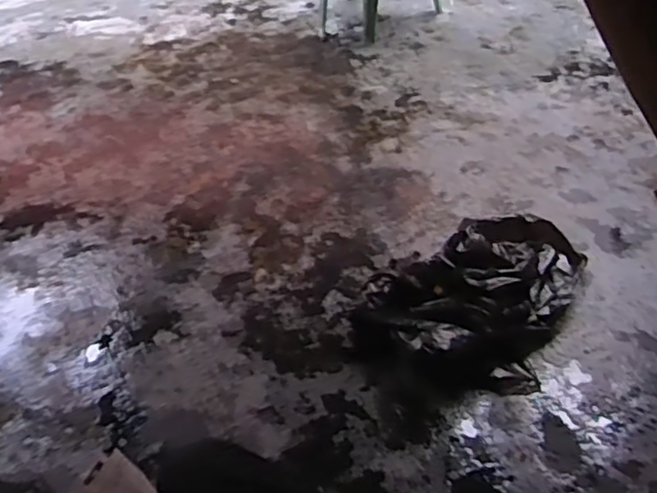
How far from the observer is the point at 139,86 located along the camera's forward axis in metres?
2.466

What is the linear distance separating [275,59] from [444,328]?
63.33 inches

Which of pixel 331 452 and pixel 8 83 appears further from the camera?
pixel 8 83

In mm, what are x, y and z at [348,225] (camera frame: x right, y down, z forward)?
(56, -60, 1805)

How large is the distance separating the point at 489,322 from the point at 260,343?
532 mm

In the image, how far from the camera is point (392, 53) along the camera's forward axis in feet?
8.243

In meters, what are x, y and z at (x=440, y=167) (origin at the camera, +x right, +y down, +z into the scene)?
(0.342, -0.241, 1.952)

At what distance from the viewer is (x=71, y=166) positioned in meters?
2.122

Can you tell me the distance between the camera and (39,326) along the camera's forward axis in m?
1.624

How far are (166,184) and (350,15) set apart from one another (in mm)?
1225

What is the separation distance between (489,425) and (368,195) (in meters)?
0.808

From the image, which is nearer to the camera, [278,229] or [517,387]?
[517,387]

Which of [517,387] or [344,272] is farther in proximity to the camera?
[344,272]

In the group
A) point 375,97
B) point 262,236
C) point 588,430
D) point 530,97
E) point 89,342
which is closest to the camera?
point 588,430

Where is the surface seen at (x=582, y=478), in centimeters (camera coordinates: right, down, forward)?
(48.7, 44.4, 120.5)

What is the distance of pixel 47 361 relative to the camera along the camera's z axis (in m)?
1.551

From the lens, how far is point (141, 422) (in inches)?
55.31

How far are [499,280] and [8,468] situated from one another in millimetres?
1100

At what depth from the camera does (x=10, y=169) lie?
2.122 meters

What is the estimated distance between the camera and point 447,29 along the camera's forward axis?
265.6 cm

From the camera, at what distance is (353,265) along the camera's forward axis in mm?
1692

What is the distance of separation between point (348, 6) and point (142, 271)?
1637mm

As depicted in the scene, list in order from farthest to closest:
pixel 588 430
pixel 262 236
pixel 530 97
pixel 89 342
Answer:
pixel 530 97 > pixel 262 236 > pixel 89 342 > pixel 588 430
